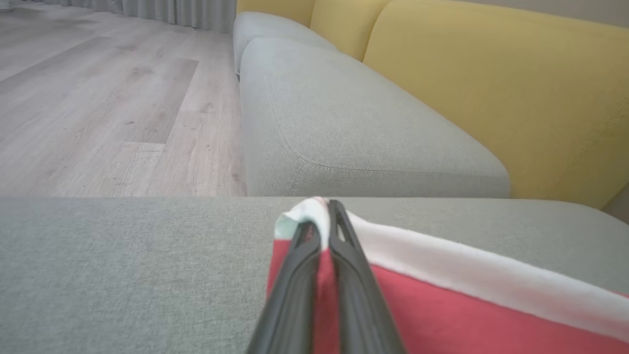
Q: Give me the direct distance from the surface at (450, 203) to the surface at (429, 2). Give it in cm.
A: 103.2 cm
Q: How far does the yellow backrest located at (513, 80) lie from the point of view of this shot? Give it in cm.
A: 63.1 cm
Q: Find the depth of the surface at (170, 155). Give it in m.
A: 0.906 m
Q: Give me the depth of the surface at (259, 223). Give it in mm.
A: 223 mm
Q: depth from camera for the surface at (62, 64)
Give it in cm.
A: 134.9 cm
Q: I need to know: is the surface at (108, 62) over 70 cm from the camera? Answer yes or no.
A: Yes
